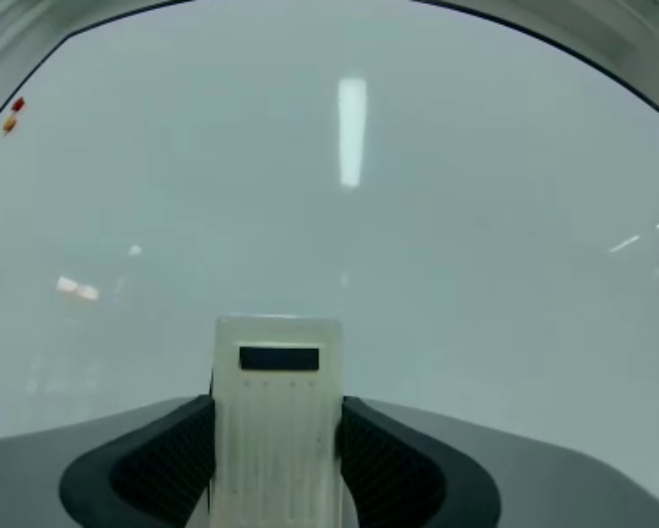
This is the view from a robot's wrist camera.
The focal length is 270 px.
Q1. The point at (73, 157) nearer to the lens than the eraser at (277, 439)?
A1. No

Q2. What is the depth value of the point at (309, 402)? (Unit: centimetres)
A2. 9.5 cm

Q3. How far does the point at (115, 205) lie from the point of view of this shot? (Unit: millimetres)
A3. 156 mm

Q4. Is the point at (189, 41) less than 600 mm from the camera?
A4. Yes

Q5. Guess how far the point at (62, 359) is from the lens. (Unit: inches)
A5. 4.8 in

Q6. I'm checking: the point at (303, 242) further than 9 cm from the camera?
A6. Yes

